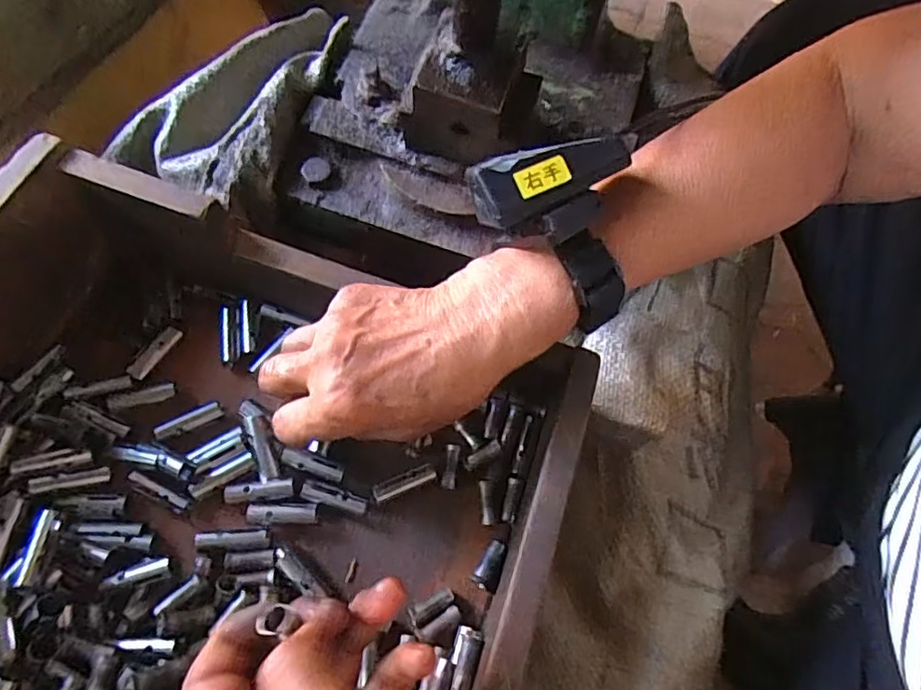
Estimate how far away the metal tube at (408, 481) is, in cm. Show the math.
Edges: (372, 497), (435, 469)
True size ≈ 4.0 cm
Apparent size = √((435 − 372)² + (497 − 469)²) = 69 px
Focal length ≈ 590 px
Depth = focal length × true size / apparent size = 590 × 4.0 / 69 = 34.2 cm
